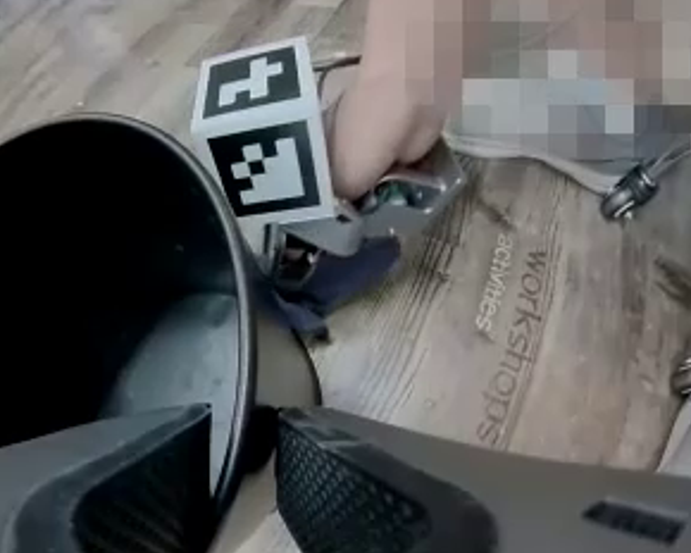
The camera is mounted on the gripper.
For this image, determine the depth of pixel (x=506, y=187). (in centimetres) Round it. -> Depth: 41 cm.
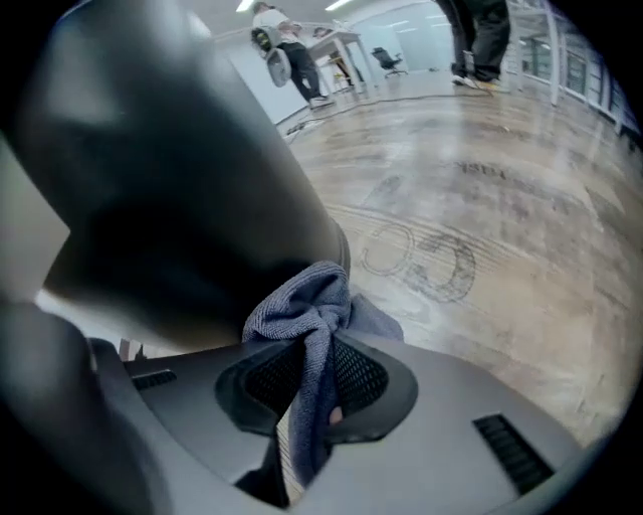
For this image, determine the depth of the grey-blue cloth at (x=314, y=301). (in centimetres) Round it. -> Depth: 11 cm.
